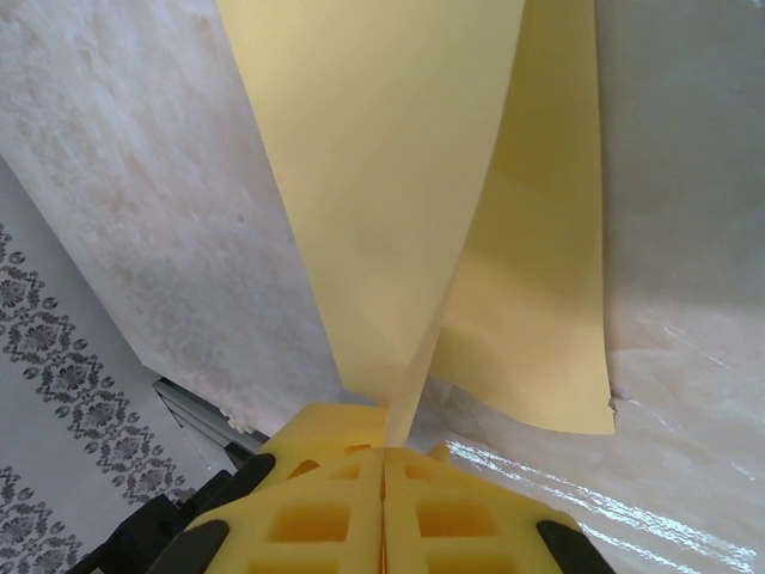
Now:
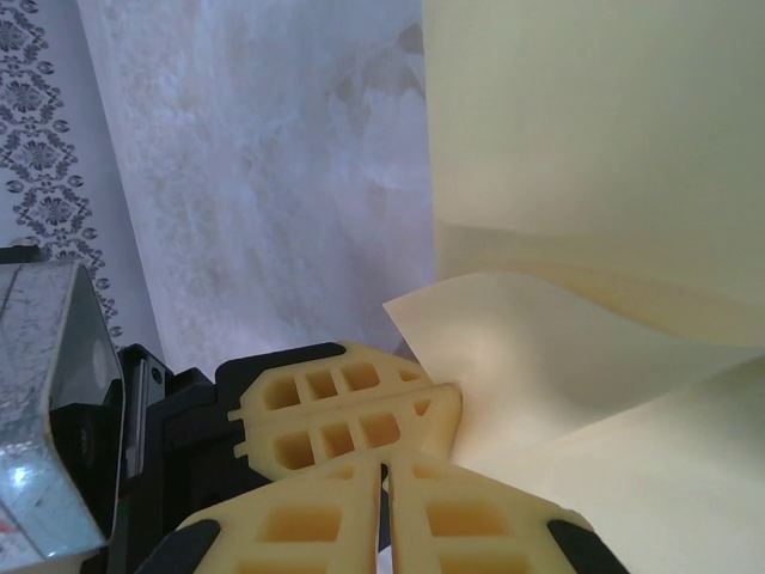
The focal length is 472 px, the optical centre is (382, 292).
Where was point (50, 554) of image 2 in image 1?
out of view
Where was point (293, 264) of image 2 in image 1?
[168, 152]
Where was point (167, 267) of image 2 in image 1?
[71, 215]
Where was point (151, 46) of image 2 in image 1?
out of view
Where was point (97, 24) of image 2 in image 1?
out of view
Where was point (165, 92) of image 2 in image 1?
out of view
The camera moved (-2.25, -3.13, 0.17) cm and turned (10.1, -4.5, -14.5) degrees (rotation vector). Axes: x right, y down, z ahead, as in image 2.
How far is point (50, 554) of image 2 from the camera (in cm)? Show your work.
Same point in image 1: out of view, so can't triangulate
Estimated depth: about 7.7 cm
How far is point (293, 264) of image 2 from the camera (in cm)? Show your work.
Same point in image 1: (168, 152)
Lens distortion: small
Without the rotation = (168, 152) rotated by (-10.1, 4.5, 14.5) degrees = (247, 200)
Parallax in y = 200 - 264 = -64 px
Pixels from centre = 200 - 292 = -92 px
Depth = (focal length * move down - pixels from centre * move ahead) / parallax = (472 * (-3.13) - (-92) * 0.17) / (-64) = (-1477.36 - (-15.64)) / (-64) = -1461.72 / (-64) = 22.8 cm
